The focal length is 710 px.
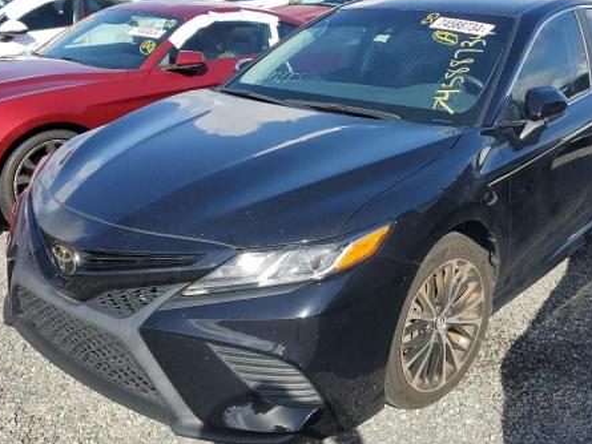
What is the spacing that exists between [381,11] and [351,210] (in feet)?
6.01

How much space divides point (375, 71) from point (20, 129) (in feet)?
7.89

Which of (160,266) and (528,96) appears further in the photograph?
(528,96)

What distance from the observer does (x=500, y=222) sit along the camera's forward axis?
2.96m

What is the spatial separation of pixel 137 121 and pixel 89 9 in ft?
17.4

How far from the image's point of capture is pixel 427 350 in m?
2.75

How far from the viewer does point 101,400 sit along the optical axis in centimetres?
301

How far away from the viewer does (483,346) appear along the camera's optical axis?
3.35 meters

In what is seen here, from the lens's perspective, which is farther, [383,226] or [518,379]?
[518,379]

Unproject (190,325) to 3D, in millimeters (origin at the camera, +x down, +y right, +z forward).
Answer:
(324, -328, 2248)

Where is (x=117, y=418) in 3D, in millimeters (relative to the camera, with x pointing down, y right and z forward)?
(789, -714, 2903)

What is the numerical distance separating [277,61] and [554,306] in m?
2.01

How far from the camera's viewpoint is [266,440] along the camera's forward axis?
2.28 meters

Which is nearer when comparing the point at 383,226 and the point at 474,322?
the point at 383,226

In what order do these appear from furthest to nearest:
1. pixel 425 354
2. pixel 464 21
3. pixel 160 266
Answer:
pixel 464 21 → pixel 425 354 → pixel 160 266

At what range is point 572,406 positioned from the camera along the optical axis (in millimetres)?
2856

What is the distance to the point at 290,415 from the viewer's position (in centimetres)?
230

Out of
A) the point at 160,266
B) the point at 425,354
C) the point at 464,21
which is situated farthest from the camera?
the point at 464,21

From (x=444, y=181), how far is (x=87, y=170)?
143cm

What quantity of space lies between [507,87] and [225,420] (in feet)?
6.21

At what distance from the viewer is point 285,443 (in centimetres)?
229

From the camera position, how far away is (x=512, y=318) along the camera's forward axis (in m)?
3.60

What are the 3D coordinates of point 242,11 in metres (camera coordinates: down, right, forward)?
(-1.81, -0.45, 6.08)
